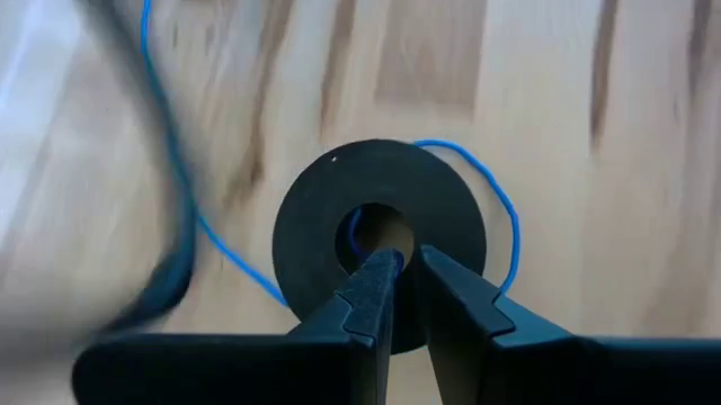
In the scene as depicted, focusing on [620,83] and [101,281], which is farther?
[101,281]

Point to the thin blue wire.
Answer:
(516, 235)

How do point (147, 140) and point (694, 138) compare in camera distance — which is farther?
point (147, 140)

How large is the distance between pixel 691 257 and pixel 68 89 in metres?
0.29

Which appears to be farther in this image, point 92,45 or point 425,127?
point 92,45

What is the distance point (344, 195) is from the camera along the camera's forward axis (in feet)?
0.39

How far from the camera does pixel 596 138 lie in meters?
0.14

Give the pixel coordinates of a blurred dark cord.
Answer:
[169, 280]

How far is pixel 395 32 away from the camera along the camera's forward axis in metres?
0.16

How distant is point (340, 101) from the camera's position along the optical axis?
0.16 meters

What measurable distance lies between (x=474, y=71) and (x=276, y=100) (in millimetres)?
89

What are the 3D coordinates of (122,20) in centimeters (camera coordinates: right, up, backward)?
(-13.4, 10.3, -20.0)

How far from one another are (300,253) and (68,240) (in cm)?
13.9

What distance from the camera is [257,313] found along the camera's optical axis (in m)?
0.15

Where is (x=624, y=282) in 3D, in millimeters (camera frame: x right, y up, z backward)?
(90, -26, -125)

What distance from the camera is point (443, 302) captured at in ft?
0.26

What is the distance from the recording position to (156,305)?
6.29 inches

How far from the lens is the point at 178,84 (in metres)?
0.18

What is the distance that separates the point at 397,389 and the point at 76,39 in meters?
0.25
